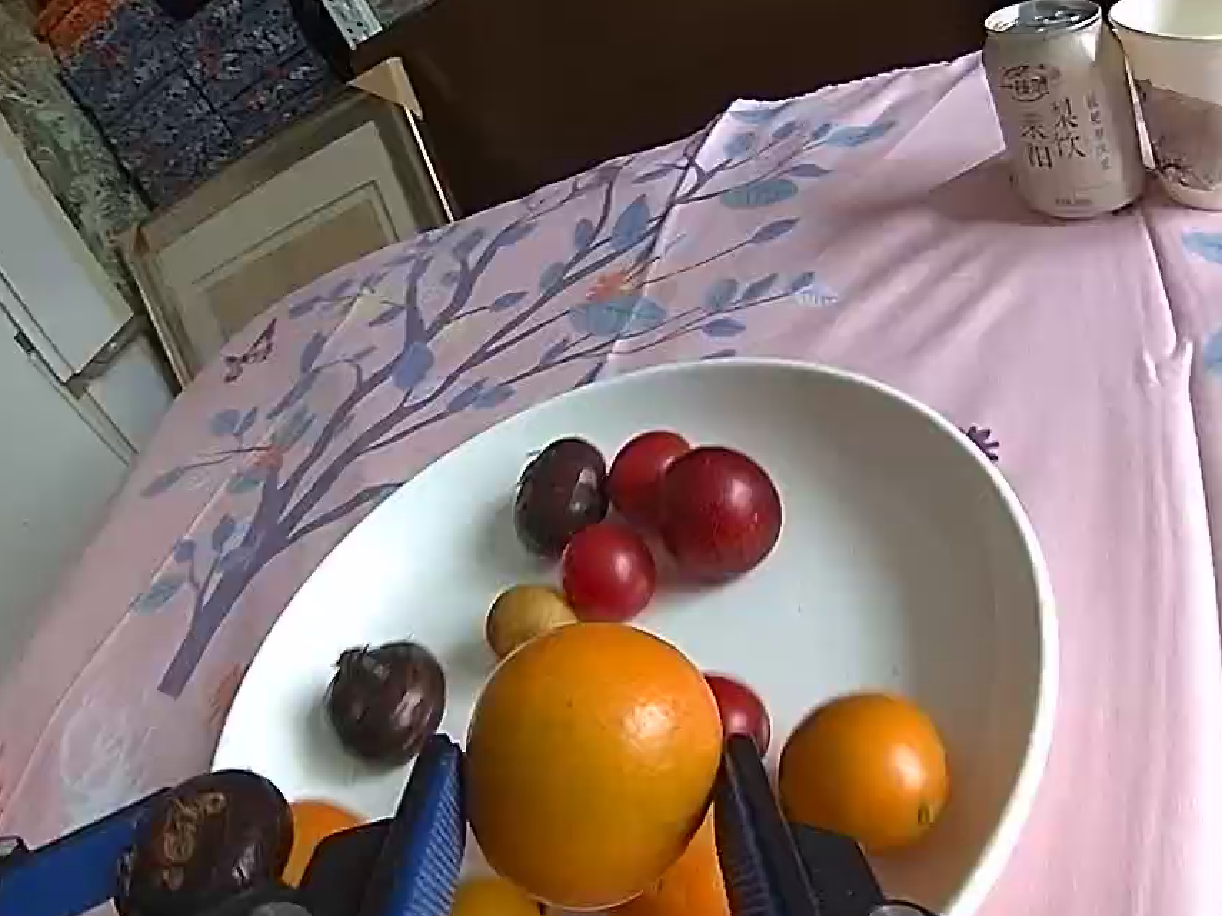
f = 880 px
closer to camera (the dark brown fruit seen at (216, 838) vs the dark purple fruit seen at (566, 489))	the dark brown fruit
depth of the plate	23.7 cm
the orange seen at (598, 728) width estimate	3.3 cm
